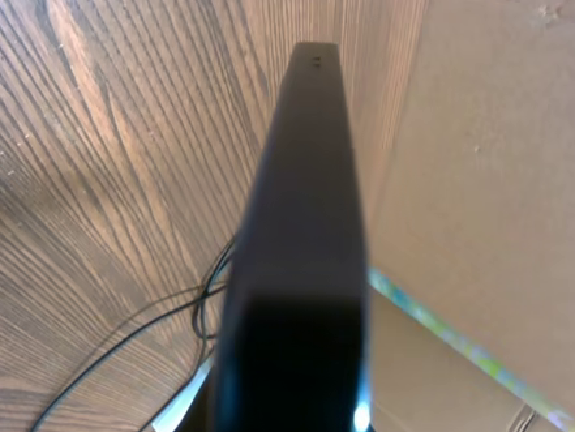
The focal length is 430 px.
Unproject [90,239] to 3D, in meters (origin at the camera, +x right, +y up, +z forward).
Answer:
(-0.134, -0.016, 0.279)

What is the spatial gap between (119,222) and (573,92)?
0.462 m

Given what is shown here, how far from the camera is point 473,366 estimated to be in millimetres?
967

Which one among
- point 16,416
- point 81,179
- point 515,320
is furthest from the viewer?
point 515,320

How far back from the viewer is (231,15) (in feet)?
0.877

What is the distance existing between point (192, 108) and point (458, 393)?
0.900 m

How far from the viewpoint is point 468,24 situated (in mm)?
476

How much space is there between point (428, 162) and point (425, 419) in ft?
1.871

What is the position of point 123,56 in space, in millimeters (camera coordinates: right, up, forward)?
(-89, 86, 224)

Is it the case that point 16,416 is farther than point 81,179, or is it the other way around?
point 16,416

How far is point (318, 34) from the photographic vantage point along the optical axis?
0.353 metres

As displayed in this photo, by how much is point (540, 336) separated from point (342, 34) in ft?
2.177

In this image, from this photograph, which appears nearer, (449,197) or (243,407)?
(243,407)

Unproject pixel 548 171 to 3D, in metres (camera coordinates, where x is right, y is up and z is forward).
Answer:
(0.316, 0.054, 0.537)

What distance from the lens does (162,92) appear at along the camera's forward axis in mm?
258

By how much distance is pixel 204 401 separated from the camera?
0.075 metres

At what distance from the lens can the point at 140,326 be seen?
392mm

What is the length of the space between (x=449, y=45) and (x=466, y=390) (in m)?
0.745

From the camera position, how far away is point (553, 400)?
0.874 meters

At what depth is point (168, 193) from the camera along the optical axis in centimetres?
31.7

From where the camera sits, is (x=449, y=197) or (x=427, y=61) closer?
(x=427, y=61)

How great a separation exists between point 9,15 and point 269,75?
19.3cm

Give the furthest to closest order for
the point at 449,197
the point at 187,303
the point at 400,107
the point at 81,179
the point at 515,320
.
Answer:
the point at 515,320 → the point at 449,197 → the point at 400,107 → the point at 187,303 → the point at 81,179
